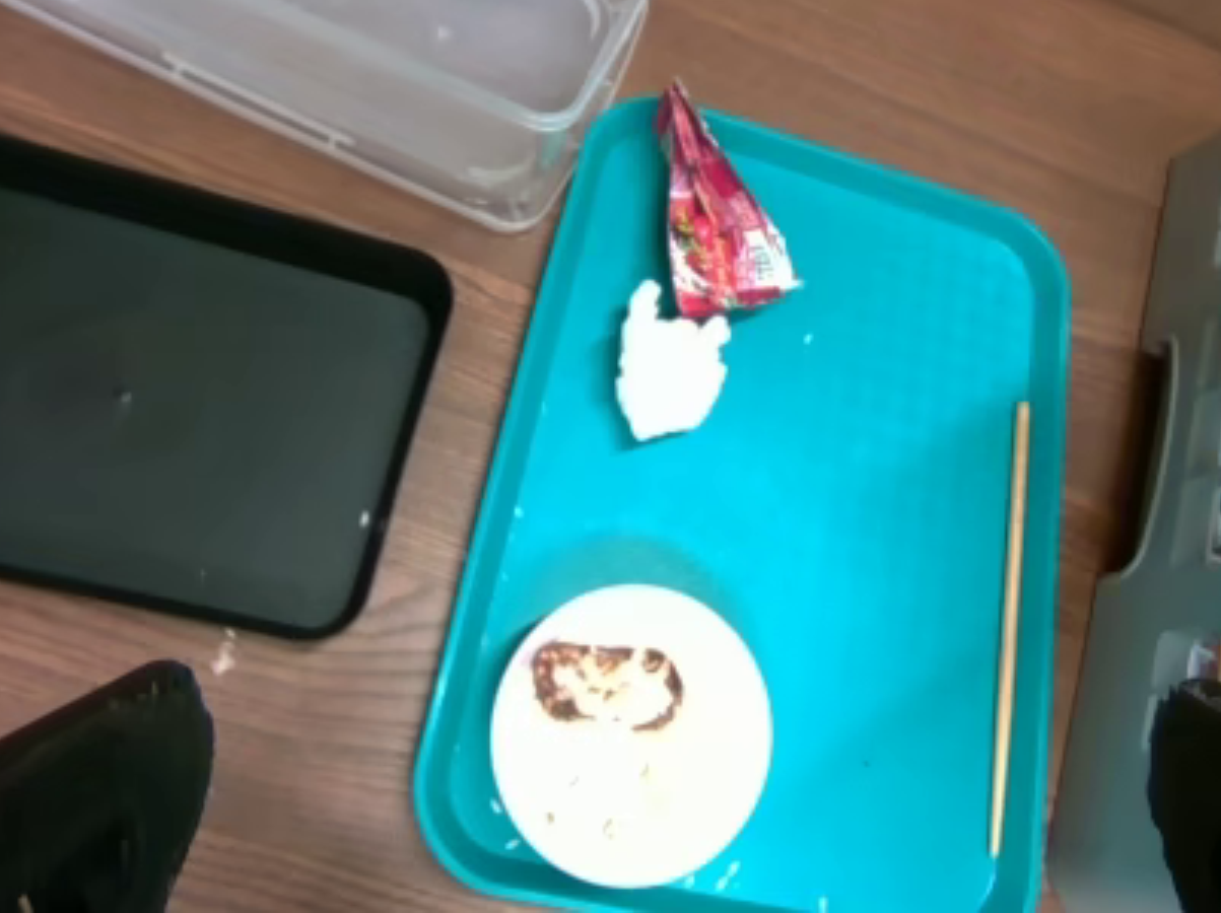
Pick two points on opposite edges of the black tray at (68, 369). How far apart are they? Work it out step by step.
Actual size ~ 18.8 cm
Edge pixels: (10, 577), (121, 171)
Size in the image = sqrt((121 - 10)**2 + (577 - 171)**2) = 421 px
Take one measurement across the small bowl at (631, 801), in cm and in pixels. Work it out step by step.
Actual size ~ 12.4 cm
Edge pixels: (491, 736), (768, 736)
Size in the image = 768 - 491 = 277 px
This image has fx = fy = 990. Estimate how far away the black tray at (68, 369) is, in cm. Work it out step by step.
Depth = focal length * actual size / size in the image = 990 * 18.8 / 421 = 44.2 cm
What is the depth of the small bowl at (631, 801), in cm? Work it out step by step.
Depth = focal length * actual size / size in the image = 990 * 12.4 / 277 = 44.3 cm
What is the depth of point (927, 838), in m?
0.483
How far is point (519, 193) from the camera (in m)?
0.521
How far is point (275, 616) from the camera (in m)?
0.437
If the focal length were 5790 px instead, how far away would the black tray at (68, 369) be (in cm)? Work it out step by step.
Depth = focal length * actual size / size in the image = 5790 * 18.8 / 421 = 258.6 cm
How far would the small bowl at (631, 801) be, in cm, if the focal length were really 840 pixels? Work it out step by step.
Depth = focal length * actual size / size in the image = 840 * 12.4 / 277 = 37.6 cm
